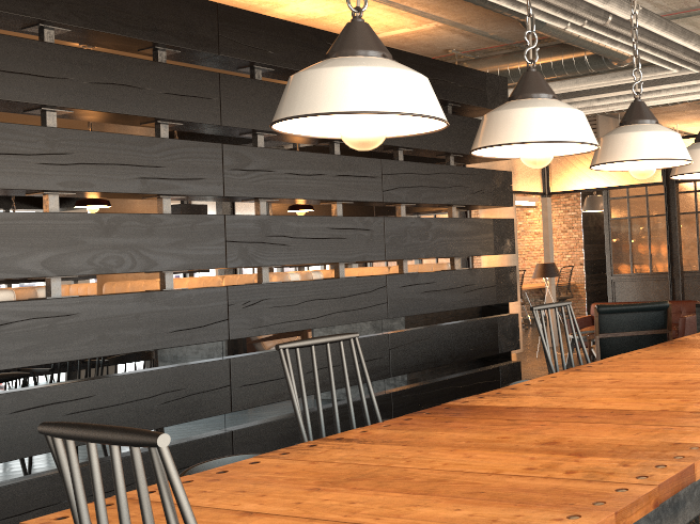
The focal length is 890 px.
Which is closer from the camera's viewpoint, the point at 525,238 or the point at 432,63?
the point at 432,63

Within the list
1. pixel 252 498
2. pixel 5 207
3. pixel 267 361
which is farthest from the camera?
pixel 5 207

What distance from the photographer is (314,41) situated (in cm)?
575

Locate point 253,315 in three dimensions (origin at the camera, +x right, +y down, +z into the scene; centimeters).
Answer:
(-49, 29, 538)

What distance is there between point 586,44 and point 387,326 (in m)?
2.39

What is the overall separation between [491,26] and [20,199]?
5935mm

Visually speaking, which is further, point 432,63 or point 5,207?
point 5,207

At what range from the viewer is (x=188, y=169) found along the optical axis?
201 inches

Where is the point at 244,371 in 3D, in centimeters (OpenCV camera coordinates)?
(-53, 59, 532)

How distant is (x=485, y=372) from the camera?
685 centimetres

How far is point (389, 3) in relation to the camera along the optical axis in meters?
6.37

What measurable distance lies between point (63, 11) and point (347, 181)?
1.87m

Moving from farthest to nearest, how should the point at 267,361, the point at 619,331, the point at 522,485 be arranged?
the point at 619,331, the point at 267,361, the point at 522,485

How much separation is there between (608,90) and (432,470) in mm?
6177

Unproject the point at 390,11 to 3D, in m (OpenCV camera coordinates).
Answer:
(0.28, -1.81, 6.61)

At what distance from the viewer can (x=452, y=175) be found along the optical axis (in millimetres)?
6658

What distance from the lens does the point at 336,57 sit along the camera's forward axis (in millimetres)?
1902

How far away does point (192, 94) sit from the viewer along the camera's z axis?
16.9ft

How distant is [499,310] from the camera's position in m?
7.10

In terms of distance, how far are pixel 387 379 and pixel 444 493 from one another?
4316 millimetres

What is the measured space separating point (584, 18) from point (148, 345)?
3052 mm

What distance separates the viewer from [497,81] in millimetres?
7108

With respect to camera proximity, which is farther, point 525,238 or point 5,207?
point 525,238
